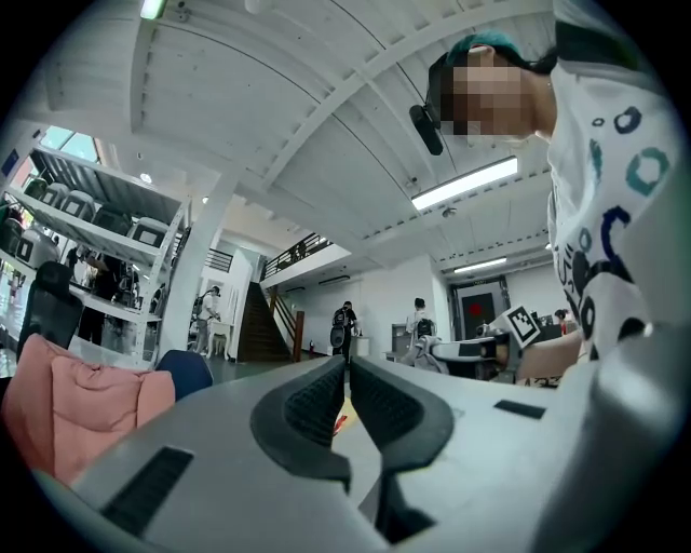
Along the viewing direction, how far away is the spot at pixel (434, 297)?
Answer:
3.21 m
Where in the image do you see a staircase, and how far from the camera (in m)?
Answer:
(260, 324), 4.29 m
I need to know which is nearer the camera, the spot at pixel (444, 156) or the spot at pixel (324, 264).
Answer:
the spot at pixel (444, 156)
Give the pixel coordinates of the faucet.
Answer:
not in view
